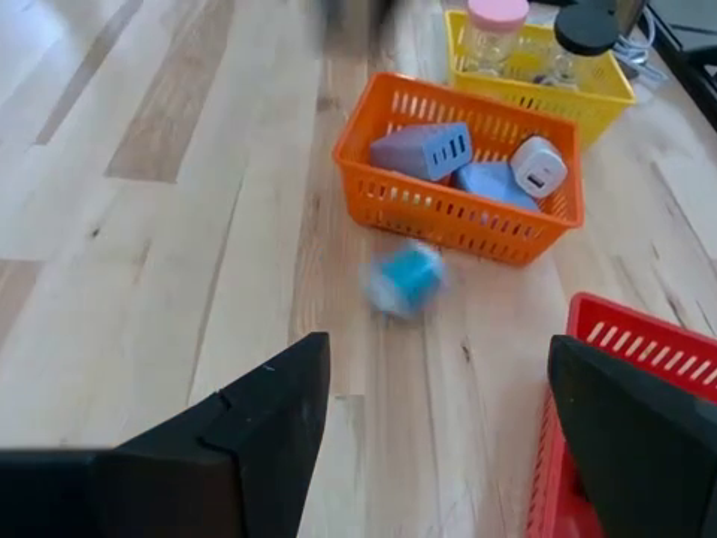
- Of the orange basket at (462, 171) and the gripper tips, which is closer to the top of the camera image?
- The orange basket at (462, 171) is nearer the top of the camera image than the gripper tips.
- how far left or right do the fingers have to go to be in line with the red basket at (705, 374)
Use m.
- The horizontal offset in the image from the tool tip to the red basket at (705, 374) is 0.15 m right.
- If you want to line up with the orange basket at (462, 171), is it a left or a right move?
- From the hand's current position, the orange basket at (462, 171) is to the right.
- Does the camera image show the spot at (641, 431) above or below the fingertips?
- In the camera image, the spot at (641, 431) is below the fingertips.
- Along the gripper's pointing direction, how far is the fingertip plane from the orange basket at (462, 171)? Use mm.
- The forward distance from the fingertips along the tool axis to the orange basket at (462, 171) is 247 mm.
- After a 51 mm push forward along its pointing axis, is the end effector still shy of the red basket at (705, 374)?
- yes
